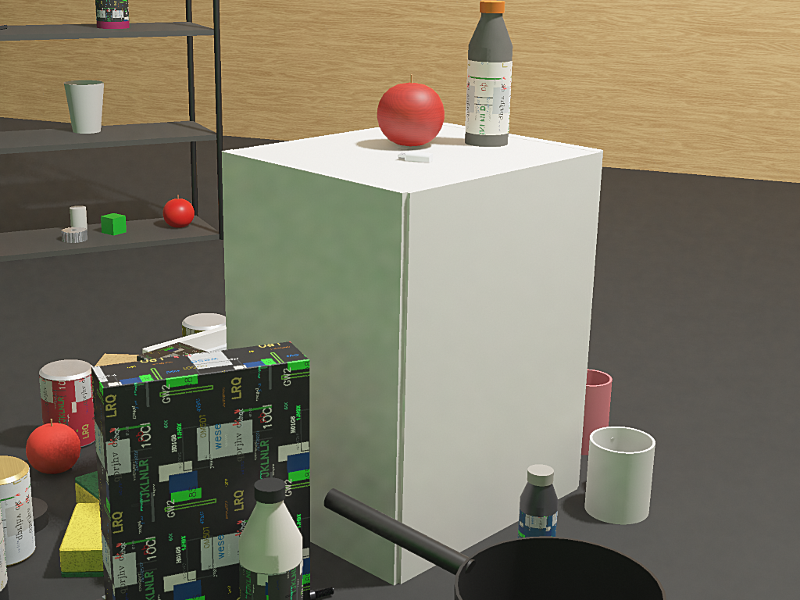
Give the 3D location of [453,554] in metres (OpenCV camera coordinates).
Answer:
(0.053, 0.253, 1.206)

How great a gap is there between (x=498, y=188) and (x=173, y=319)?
1.051 metres

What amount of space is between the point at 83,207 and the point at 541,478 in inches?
66.82

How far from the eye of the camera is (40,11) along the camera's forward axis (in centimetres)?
411.8

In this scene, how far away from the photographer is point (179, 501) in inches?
46.42

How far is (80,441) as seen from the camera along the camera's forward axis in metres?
1.687

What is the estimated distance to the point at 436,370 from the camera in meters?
1.330

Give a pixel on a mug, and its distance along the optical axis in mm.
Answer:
(619, 475), 1496 mm

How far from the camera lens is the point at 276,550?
1.159 m

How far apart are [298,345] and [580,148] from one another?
0.423 meters

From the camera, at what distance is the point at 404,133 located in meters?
1.441

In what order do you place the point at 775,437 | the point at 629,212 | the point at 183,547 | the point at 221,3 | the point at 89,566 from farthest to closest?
the point at 221,3, the point at 629,212, the point at 775,437, the point at 89,566, the point at 183,547

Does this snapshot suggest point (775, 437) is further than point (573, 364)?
Yes

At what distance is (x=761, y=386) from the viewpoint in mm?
1974

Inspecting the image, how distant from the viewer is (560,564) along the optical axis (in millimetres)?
1252

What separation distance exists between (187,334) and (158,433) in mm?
735

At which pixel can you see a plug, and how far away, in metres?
[416,156], 1.381 metres

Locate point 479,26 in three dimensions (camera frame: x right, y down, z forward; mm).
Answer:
(95, -329, 1455)
